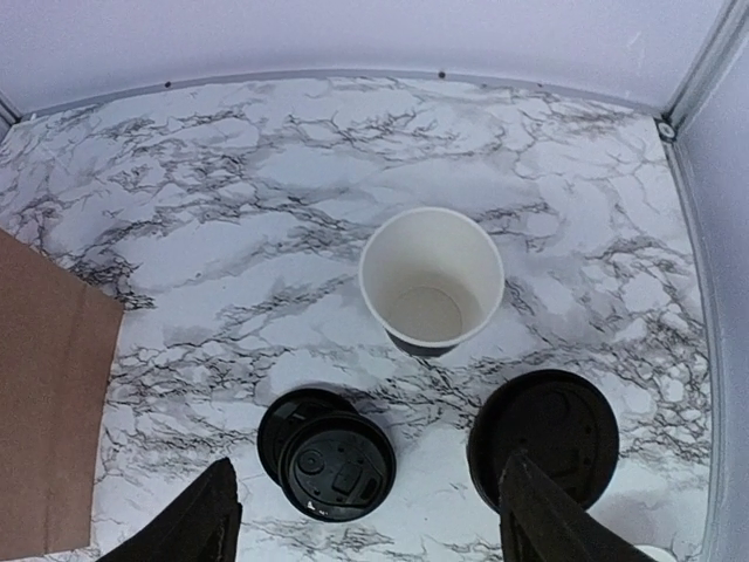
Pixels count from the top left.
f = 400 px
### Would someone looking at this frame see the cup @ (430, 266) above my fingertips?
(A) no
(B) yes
(B) yes

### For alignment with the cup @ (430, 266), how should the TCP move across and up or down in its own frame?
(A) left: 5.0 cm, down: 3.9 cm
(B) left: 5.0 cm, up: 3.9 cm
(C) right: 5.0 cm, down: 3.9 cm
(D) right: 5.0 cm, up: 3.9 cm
(C) right: 5.0 cm, down: 3.9 cm

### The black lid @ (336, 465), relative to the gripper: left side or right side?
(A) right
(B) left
(B) left

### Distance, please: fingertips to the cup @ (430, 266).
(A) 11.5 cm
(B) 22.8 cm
(B) 22.8 cm

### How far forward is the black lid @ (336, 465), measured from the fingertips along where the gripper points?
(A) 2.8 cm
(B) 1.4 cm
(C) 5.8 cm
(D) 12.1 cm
(D) 12.1 cm

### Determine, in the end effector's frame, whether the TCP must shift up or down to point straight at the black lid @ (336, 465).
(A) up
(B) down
(B) down

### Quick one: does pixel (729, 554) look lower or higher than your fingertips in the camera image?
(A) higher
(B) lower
(B) lower

